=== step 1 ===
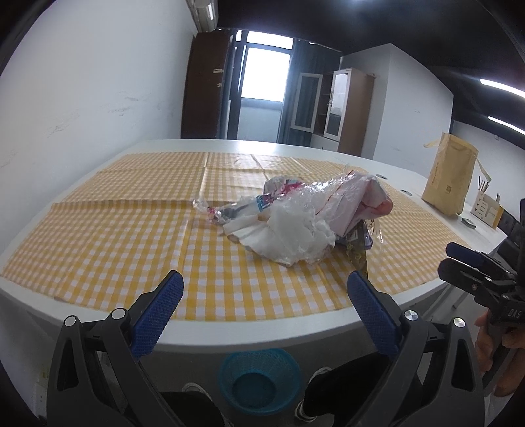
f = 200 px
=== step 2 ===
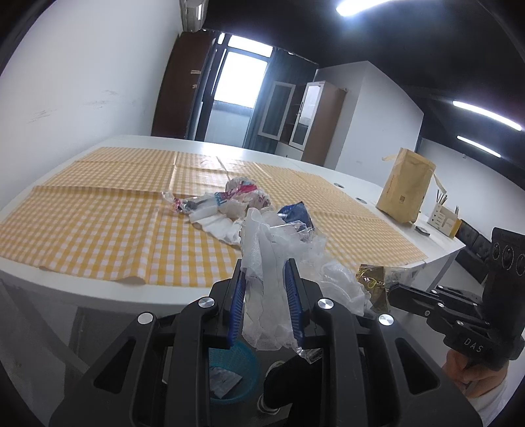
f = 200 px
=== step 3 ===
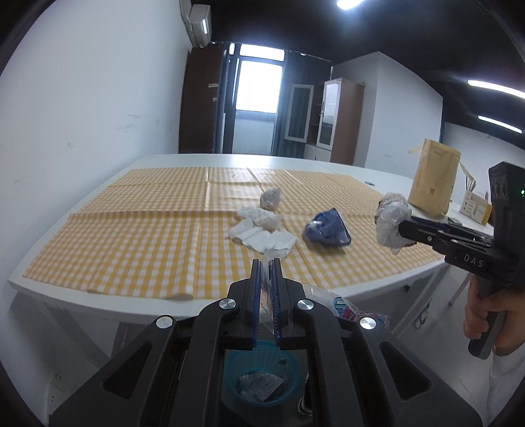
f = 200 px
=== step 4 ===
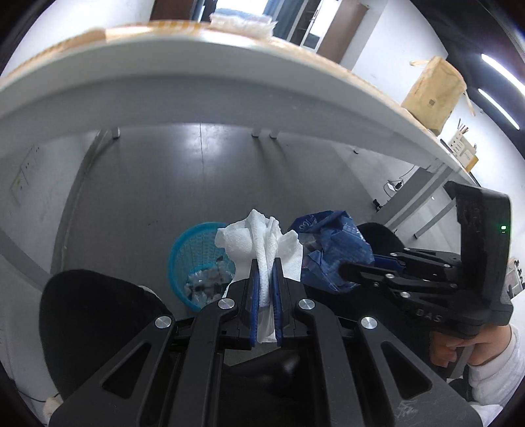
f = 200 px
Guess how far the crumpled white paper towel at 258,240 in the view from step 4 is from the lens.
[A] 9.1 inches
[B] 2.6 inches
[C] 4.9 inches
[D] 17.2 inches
[C] 4.9 inches
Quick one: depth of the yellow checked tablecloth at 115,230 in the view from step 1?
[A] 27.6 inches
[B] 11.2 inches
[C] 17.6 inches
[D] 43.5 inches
[B] 11.2 inches
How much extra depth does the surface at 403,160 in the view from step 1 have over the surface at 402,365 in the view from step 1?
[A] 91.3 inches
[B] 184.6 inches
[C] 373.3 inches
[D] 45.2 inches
[A] 91.3 inches
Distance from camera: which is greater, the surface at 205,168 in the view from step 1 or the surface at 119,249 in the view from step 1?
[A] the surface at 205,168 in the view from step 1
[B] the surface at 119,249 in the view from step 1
[A] the surface at 205,168 in the view from step 1
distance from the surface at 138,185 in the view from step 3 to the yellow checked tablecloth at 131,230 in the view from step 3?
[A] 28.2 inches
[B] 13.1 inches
[B] 13.1 inches
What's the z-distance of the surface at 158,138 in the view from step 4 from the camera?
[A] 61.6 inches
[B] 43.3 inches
[B] 43.3 inches
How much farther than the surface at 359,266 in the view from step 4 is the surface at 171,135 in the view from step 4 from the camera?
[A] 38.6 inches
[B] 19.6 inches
[A] 38.6 inches
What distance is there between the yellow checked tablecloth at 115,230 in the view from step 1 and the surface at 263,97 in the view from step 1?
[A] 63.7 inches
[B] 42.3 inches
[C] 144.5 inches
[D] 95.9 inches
[C] 144.5 inches
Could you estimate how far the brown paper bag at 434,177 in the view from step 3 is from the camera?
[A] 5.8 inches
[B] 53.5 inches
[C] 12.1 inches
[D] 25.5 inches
[D] 25.5 inches
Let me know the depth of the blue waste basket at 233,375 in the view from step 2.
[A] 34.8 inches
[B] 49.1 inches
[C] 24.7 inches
[C] 24.7 inches
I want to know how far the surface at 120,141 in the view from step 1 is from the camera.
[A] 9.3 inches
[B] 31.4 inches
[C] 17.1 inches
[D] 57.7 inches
[B] 31.4 inches
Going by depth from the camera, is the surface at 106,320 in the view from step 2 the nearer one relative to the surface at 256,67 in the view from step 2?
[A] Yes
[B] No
[A] Yes
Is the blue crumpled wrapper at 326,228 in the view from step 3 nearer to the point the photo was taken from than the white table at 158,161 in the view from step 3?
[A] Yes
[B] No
[A] Yes
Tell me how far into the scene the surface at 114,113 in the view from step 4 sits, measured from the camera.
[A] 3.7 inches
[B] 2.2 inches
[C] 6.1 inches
[A] 3.7 inches
